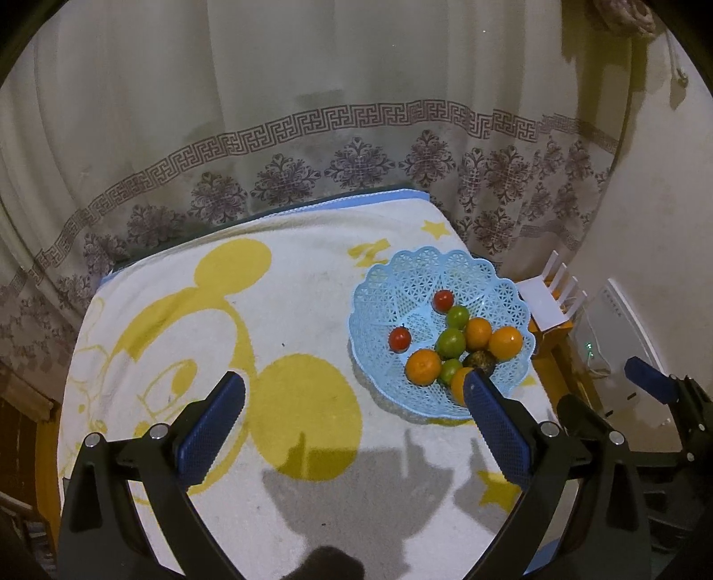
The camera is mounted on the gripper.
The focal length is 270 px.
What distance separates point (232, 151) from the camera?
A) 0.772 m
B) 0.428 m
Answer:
B
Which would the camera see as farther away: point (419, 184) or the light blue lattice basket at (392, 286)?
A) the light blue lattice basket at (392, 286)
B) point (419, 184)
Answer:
B
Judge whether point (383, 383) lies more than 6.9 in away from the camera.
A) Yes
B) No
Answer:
A
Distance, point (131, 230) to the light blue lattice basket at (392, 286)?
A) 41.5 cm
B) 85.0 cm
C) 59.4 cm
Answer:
C
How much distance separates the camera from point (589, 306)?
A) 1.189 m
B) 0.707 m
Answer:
B
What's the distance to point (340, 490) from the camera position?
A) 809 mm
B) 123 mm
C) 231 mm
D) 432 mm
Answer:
C
